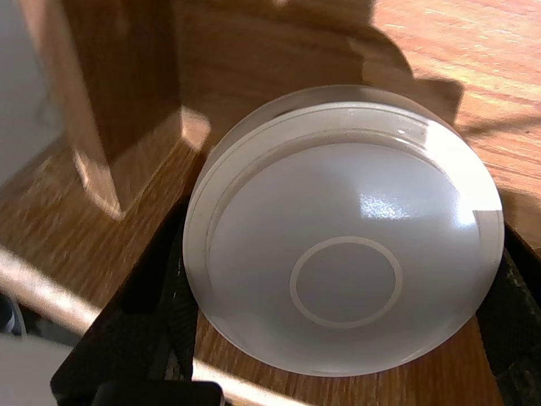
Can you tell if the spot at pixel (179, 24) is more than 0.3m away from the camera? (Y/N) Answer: N.
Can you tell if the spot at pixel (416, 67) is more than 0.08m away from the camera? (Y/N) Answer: Y.
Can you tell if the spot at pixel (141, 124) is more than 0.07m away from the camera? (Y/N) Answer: Y.
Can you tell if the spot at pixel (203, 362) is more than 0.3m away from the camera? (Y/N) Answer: N.
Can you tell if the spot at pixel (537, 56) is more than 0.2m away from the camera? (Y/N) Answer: N.
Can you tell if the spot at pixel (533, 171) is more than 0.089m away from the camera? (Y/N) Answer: Y.
